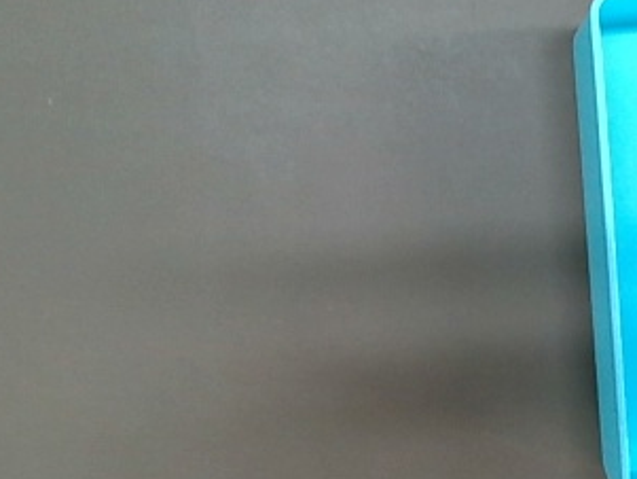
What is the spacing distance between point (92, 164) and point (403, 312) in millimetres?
218

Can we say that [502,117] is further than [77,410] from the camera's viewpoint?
No

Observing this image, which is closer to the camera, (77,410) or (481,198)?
(481,198)

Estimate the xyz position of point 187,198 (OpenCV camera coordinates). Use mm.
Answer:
(-81, -26, 541)

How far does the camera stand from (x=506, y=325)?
20.78 inches

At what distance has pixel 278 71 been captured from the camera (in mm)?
523

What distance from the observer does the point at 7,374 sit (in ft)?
1.878

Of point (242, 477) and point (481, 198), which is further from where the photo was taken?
point (242, 477)

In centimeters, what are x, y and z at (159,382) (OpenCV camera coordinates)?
(-10.2, 9.4, 56.1)

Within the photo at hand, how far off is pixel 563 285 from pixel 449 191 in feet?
0.318

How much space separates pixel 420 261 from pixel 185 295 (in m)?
0.154

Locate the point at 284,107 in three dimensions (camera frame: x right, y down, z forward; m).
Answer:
(-0.020, -0.083, 0.526)

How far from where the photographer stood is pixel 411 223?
1.726ft

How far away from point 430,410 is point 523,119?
0.201 m

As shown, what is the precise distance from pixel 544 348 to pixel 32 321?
33.5cm

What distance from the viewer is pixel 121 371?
1.847 feet

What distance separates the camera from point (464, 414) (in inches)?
21.25

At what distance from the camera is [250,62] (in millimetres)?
524

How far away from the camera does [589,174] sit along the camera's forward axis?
48.0cm

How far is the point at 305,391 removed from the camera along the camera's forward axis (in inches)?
21.65

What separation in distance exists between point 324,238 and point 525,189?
5.24 inches
